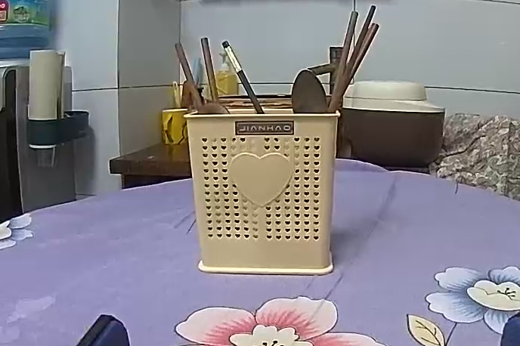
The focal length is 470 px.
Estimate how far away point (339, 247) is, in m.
0.522
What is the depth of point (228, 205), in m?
0.435
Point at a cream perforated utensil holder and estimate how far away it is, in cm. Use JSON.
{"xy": [261, 172], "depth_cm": 42.4}
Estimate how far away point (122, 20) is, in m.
1.137
